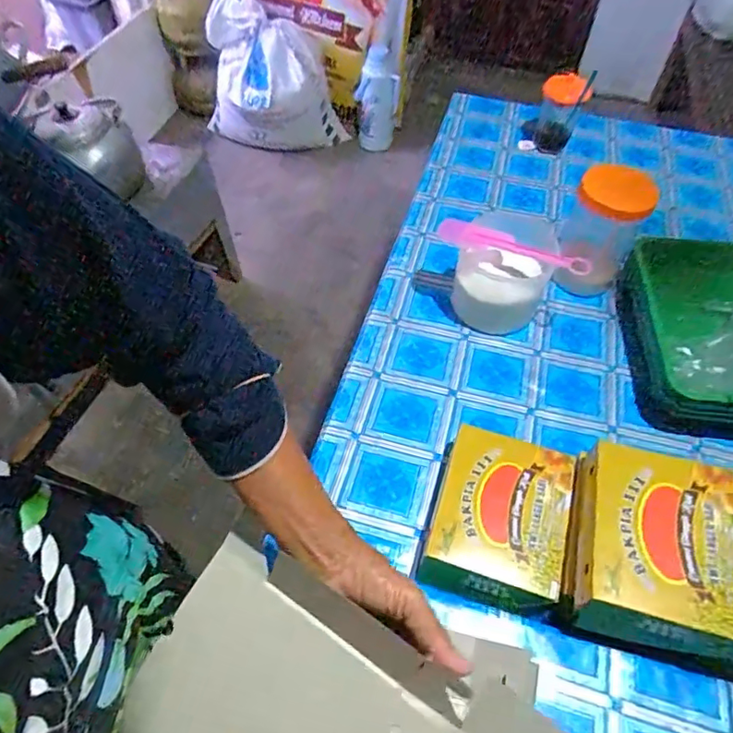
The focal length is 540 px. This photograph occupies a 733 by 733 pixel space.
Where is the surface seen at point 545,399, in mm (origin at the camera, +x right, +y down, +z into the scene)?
(227, 42, 693)

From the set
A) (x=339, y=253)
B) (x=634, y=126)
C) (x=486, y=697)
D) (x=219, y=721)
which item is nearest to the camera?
(x=486, y=697)

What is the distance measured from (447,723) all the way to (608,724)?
16.1 cm

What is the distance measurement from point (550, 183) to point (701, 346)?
427 mm

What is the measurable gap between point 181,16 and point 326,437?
2027mm

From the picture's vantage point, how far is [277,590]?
433 millimetres

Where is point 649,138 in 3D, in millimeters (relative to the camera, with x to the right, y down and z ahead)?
(496, -399, 954)

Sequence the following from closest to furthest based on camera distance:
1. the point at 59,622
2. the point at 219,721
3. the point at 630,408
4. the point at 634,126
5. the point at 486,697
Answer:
the point at 59,622, the point at 486,697, the point at 219,721, the point at 630,408, the point at 634,126

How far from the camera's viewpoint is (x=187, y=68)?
2.091 metres

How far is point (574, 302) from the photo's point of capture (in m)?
0.785

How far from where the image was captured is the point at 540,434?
671 mm

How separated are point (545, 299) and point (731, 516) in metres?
0.380

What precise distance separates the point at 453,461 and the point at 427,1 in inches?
74.69

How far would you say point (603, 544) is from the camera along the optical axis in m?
0.476

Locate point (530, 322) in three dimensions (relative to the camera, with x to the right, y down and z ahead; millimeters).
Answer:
(231, -62, 767)

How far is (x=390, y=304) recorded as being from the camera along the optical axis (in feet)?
2.615

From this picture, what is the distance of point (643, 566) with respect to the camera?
46.2cm

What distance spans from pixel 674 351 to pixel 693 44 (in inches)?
66.01

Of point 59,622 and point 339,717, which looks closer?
point 59,622

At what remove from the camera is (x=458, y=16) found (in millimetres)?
1906

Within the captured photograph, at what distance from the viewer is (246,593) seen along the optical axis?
43.9 cm

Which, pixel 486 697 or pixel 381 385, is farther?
pixel 381 385

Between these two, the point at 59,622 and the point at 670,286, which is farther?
the point at 670,286
